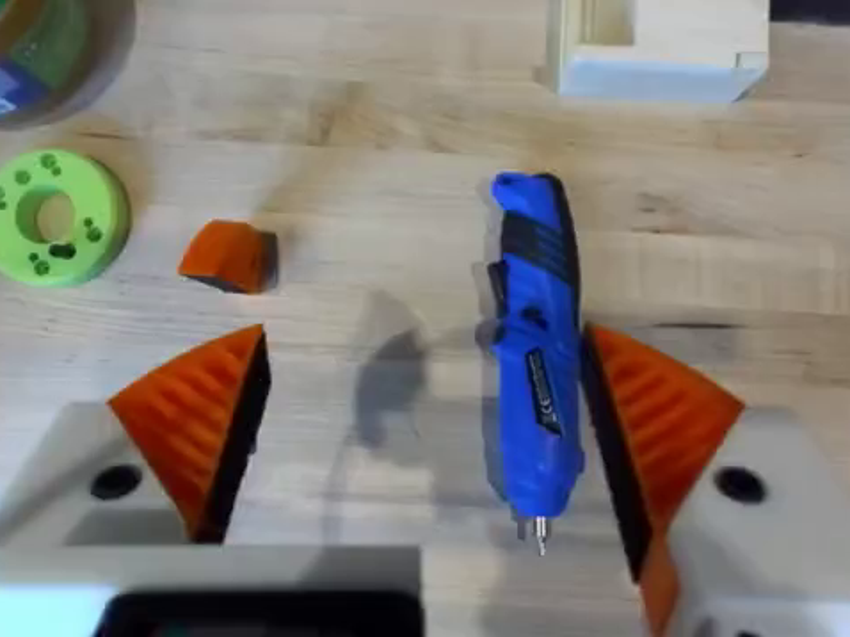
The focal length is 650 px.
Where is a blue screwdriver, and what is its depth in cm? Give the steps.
Pixel: (536, 273)
Edges: (527, 175), (551, 525)
Apparent size = sqrt((551 - 527)^2 + (525 - 175)^2) = 351 px
Actual size ≈ 20.5 cm
Distance from the camera = focal length * actual size / apparent size = 650 * 20.5 / 351 = 38.0 cm
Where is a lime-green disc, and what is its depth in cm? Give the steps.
Pixel: (45, 173)
Edges: (55, 150), (55, 285)
Apparent size = 285 - 150 = 135 px
Actual size ≈ 8.7 cm
Distance from the camera = focal length * actual size / apparent size = 650 * 8.7 / 135 = 41.9 cm
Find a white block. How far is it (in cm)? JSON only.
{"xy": [642, 48], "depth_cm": 37.9}
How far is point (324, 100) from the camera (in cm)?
43.4
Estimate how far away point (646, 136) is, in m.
0.426
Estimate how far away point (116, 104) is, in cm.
43.7
